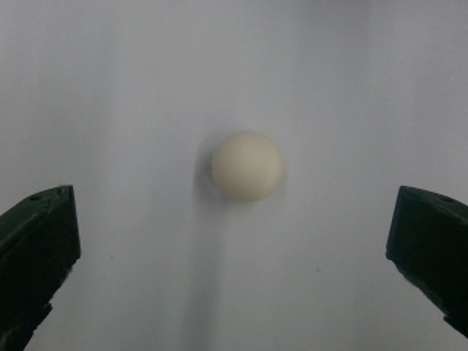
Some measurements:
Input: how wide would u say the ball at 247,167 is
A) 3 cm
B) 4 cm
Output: B)
